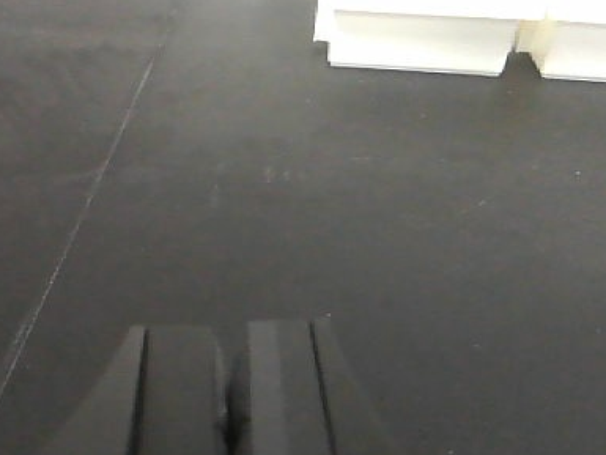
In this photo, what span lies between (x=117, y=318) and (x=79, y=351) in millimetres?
24

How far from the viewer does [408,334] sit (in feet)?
1.16

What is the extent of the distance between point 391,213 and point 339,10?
7.50 inches

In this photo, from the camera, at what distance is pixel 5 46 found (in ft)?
1.91

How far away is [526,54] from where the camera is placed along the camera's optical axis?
0.64 metres

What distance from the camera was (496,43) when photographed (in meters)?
0.58

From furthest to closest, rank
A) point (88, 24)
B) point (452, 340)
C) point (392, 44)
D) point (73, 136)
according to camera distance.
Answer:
point (88, 24)
point (392, 44)
point (73, 136)
point (452, 340)

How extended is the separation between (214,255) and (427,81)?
267 millimetres

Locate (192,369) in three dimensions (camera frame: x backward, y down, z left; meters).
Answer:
(-0.102, 0.019, 0.014)

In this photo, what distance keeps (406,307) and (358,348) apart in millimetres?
39

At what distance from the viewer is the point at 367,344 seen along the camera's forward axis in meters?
0.34

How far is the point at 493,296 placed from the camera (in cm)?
38.1

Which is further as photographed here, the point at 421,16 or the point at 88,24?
the point at 88,24

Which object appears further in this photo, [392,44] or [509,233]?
[392,44]

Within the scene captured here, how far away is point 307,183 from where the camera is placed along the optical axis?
0.45 meters

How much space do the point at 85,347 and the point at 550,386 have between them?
19.3cm

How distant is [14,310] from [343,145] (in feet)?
0.77

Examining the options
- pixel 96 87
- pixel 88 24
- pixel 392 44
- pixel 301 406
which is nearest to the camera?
pixel 301 406

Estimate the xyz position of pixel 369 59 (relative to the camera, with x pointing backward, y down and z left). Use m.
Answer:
(-0.590, -0.128, -0.050)

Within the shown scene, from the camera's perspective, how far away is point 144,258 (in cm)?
37.9

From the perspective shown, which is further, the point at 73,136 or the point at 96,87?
the point at 96,87

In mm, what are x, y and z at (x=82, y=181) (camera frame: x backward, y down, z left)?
(-432, -26, 125)

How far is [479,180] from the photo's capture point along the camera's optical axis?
18.49 inches
